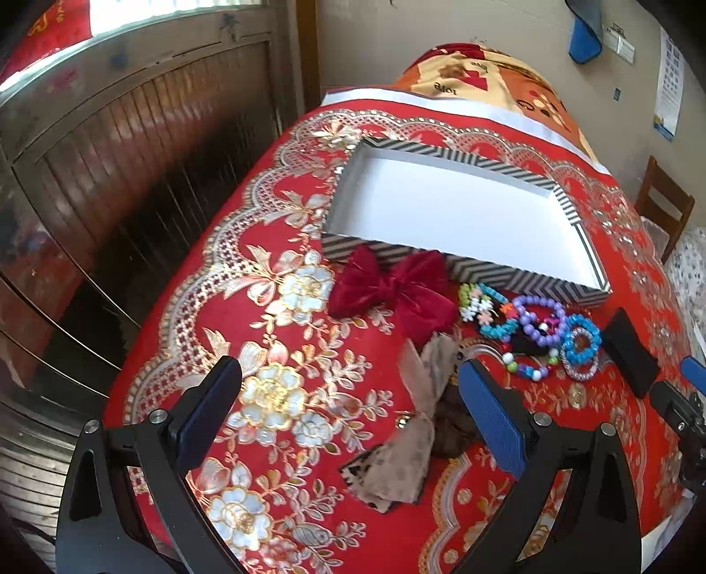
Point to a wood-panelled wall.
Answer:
(110, 176)

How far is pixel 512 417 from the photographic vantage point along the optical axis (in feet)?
0.222

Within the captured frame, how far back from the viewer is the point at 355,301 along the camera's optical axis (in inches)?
8.96

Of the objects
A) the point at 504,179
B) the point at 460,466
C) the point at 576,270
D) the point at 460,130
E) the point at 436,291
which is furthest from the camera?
the point at 460,130

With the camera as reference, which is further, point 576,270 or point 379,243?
point 576,270

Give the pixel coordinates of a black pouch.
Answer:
[629,358]

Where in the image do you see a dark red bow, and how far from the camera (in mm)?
[392,291], 222 mm

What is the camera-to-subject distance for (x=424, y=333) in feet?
0.668

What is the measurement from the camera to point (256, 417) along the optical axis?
0.182 m

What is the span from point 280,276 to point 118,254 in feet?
0.840

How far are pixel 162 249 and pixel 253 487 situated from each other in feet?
1.241

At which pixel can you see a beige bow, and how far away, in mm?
[410,433], 152 mm

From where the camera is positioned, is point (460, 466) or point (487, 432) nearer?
point (487, 432)

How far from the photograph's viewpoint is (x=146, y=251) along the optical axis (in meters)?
0.327

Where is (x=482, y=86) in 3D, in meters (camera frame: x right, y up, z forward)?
(0.305, 0.465, 0.441)

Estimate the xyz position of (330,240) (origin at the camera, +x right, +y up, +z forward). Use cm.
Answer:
(-1.7, 4.4, 24.1)

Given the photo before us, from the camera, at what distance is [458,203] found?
0.323 metres

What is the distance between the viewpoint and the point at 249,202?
33.0 cm

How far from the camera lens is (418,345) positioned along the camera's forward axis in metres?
0.205

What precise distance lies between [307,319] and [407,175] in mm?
253

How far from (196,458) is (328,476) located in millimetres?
126
